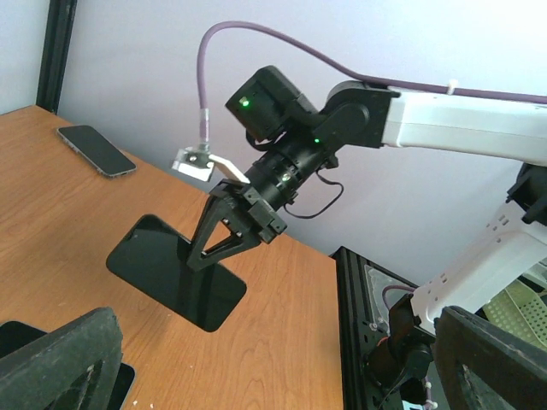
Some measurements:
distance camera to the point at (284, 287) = 0.604 m
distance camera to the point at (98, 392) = 0.084 m
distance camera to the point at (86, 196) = 0.541 m
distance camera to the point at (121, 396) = 0.346 m
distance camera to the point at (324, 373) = 0.501 m
